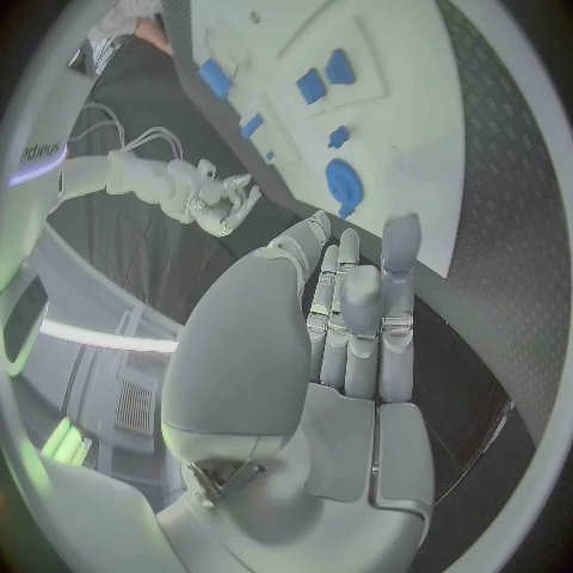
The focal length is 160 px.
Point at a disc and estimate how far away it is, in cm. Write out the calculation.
Pixel: (344, 185)
Edges: (334, 160), (354, 206)
Apparent span = √((354 − 334)² + (206 − 160)²) = 50 px
True span ≈ 5.7 cm
Distance = focal length × true span / apparent span = 160 × 5.7 / 50 = 18.2 cm
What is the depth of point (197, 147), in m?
0.790
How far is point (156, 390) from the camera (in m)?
1.370
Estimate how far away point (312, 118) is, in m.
0.154
